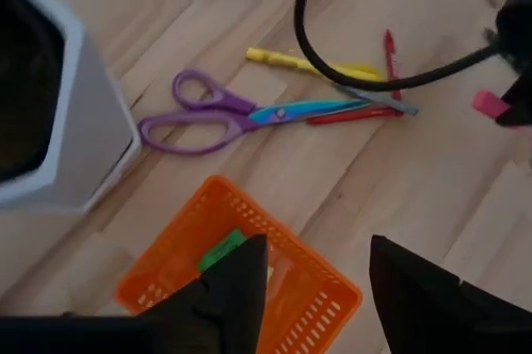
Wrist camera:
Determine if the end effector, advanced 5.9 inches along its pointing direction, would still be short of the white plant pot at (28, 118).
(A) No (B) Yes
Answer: (A)
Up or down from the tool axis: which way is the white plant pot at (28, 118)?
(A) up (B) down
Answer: (A)
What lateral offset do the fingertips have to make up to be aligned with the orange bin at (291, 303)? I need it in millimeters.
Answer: left 10 millimeters
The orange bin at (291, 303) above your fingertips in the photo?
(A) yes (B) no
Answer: (B)
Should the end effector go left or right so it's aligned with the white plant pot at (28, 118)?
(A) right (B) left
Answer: (B)
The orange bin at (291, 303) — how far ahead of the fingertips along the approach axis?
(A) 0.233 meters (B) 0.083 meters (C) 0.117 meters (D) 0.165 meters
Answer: (D)
